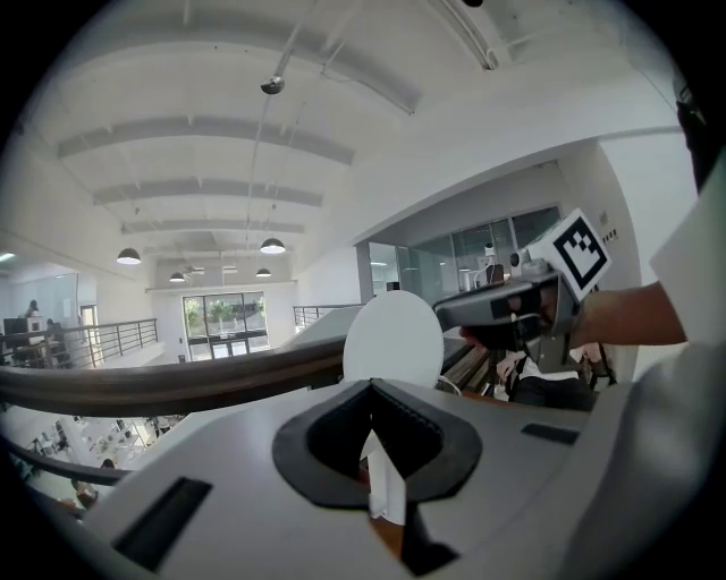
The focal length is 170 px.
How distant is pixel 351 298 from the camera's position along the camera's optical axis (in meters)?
3.792

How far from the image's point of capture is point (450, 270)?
3.830m

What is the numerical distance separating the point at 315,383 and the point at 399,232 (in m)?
4.375

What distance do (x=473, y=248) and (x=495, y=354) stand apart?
2.810 meters

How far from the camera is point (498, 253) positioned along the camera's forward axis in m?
2.822

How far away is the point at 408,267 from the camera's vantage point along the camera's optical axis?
14.972 ft

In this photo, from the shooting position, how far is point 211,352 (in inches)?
180.60

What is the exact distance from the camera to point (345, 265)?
3858 millimetres

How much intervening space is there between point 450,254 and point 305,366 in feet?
13.845

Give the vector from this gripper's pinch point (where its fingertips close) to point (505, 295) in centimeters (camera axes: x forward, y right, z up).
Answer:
(2.6, 12.5, 4.9)

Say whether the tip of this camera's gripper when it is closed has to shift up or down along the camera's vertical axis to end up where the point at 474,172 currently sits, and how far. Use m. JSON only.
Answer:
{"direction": "up", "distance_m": 1.190}

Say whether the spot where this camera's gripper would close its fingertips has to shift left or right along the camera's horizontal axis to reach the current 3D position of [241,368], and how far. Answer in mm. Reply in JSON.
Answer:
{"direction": "left", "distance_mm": 212}

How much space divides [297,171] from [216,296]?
498.9cm

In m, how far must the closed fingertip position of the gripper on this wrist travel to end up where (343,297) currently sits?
3.971

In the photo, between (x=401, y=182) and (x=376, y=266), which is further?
(x=376, y=266)

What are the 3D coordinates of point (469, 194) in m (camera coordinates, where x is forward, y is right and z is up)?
(2.878, 2.092, 1.954)

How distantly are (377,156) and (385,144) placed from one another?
0.793ft

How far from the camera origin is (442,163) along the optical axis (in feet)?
5.016

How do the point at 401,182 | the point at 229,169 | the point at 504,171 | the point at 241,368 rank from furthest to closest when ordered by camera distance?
the point at 229,169
the point at 401,182
the point at 504,171
the point at 241,368

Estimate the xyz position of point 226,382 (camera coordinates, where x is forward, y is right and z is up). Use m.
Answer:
(0.205, -0.220, -0.146)

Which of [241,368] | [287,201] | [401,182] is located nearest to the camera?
[241,368]

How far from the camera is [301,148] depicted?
236.9cm

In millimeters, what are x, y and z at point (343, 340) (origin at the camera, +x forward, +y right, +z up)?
(358, -49, -109)

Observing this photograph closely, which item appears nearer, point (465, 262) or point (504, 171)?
point (504, 171)

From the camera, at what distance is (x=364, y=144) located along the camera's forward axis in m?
2.576

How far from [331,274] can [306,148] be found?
2.879m

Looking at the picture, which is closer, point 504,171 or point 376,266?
point 504,171
